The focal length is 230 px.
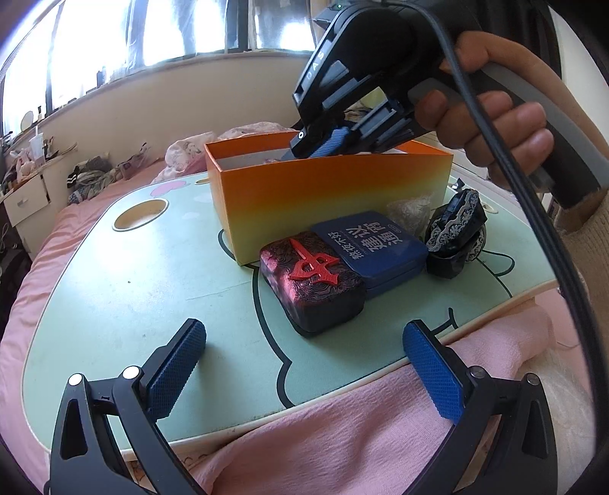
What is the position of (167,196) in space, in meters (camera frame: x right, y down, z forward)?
(-0.182, -0.079, 0.270)

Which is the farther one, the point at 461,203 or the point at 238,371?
the point at 461,203

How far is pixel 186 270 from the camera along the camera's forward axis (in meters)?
0.157

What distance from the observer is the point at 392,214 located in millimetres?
180

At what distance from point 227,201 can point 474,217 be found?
0.539 feet

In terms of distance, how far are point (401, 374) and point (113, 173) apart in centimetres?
144.4

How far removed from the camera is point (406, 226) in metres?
0.173

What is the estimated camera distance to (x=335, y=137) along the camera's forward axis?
0.526ft

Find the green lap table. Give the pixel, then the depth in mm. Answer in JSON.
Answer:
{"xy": [152, 274], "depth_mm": 151}

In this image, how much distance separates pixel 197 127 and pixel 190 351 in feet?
4.454

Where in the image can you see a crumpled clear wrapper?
(409, 211)

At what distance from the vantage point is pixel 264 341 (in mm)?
114

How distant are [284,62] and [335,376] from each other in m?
1.497

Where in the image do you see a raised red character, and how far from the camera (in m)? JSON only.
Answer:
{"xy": [310, 262], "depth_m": 0.123}

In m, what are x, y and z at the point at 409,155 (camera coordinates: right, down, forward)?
(0.088, -0.083, 0.166)

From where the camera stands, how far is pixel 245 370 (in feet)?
0.328

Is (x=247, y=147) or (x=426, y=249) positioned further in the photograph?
(x=247, y=147)

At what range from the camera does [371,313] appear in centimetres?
12.8

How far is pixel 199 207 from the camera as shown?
0.779 ft

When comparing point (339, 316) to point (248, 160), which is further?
point (248, 160)

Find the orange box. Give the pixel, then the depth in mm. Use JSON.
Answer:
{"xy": [331, 190], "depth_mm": 154}
